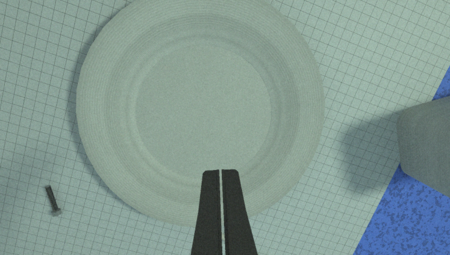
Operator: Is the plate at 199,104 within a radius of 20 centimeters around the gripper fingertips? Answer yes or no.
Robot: Yes
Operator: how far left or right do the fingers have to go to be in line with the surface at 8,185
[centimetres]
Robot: Left by 19.9 centimeters
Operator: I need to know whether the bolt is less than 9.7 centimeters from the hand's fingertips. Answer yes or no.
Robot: No
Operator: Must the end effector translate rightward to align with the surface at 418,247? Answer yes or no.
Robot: Yes
